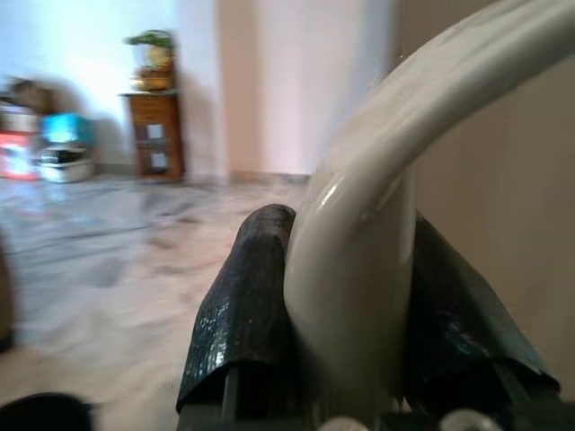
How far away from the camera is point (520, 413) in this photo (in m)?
0.06

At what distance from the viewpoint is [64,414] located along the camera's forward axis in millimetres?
805

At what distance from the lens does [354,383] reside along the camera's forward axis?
0.06 meters

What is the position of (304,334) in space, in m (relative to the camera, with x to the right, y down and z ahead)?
(0.003, 0.020, 0.058)

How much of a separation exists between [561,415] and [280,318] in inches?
1.89

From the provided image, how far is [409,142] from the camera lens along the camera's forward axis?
6.8cm

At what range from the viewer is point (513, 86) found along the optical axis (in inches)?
2.54

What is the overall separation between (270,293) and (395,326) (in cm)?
2.1

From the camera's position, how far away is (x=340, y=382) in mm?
60

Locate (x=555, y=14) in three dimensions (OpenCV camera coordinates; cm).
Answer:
(4.2, -3.1, 5.8)

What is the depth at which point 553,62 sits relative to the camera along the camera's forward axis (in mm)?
61

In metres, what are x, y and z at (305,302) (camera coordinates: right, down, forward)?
(0.003, 0.014, 0.057)

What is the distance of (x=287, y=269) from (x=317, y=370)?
17mm

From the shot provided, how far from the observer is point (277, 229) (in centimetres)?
6.9

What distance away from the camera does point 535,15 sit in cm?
5.9
